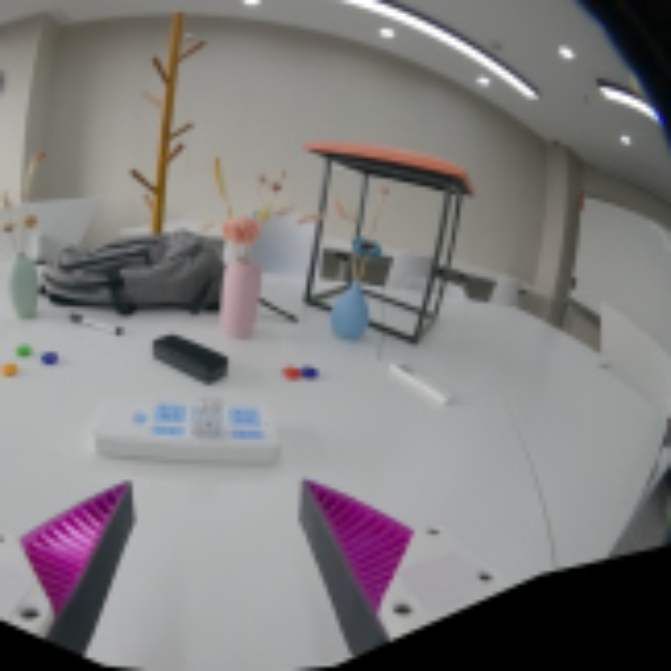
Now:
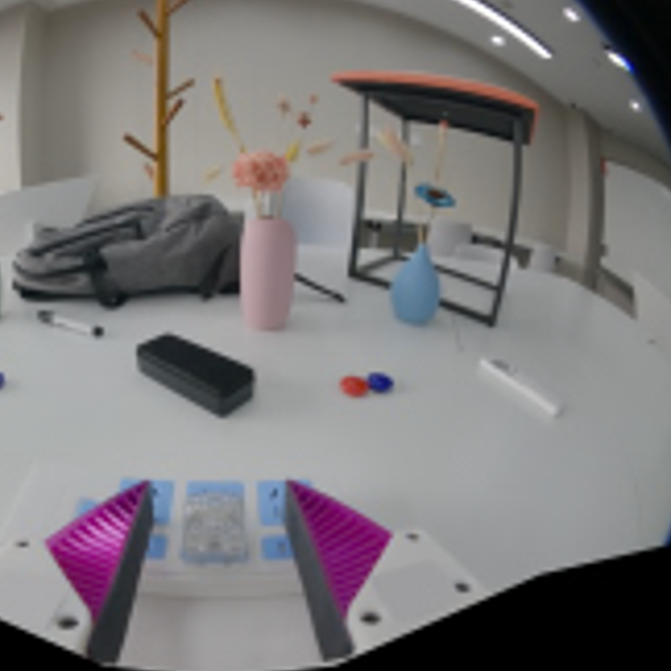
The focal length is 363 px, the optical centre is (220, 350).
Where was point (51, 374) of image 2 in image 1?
[91, 356]
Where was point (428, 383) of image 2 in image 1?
[345, 376]
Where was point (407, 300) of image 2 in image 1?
[342, 321]
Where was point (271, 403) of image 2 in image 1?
[237, 379]
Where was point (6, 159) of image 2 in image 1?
[10, 169]
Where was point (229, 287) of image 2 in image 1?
[212, 306]
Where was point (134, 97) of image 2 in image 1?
[133, 121]
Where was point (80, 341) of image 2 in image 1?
[106, 337]
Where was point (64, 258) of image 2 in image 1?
[90, 275]
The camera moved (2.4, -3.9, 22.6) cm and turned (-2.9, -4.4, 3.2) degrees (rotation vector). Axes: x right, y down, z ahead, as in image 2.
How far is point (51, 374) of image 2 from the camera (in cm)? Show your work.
Match in image 1: (91, 356)
Lens distortion: too large to triangulate
Estimated depth ~ 40.6 cm
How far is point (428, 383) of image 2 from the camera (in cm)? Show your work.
Match in image 1: (345, 376)
Lens distortion: too large to triangulate
Estimated depth ~ 39.0 cm
